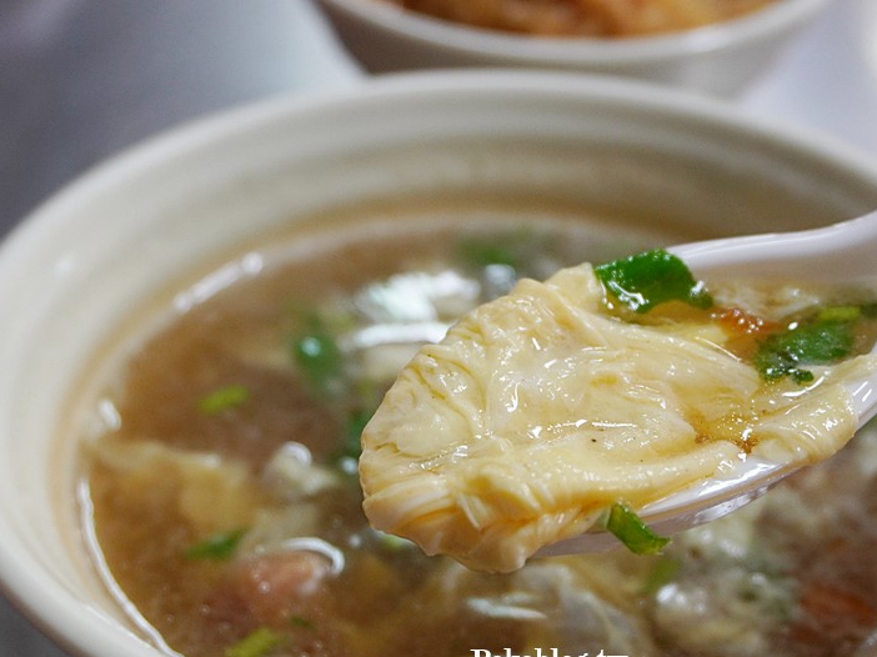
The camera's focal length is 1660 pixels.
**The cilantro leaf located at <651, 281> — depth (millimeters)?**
223 millimeters

